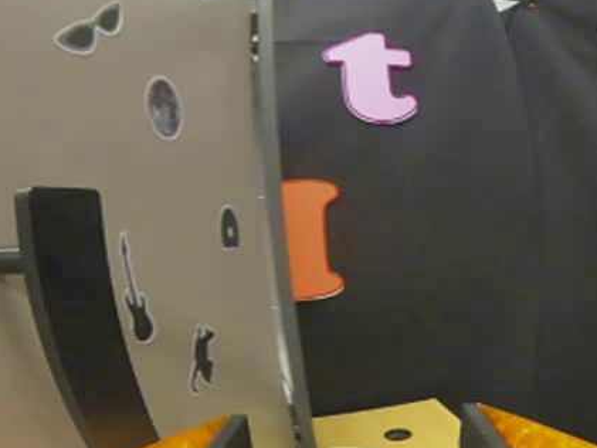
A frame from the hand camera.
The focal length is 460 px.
Tell me the distance from the viewpoint to the spot at [505, 447]. [centimeters]
Answer:
10.3 centimetres
Need the farther of the spot at [324, 423] and the spot at [528, 443] from the camera.
Answer:
The spot at [324, 423]
For this image, determine the depth of the spot at [342, 437]. [centimeters]
Answer:
76.7 centimetres
From the camera's point of view, which is nearer: the spot at [471, 396] or the spot at [376, 417]?
Answer:
The spot at [376, 417]
Taking depth into account, what's the distance between the spot at [433, 382] and the spot at [471, 396] (centimeters)?
Answer:
11.9 centimetres
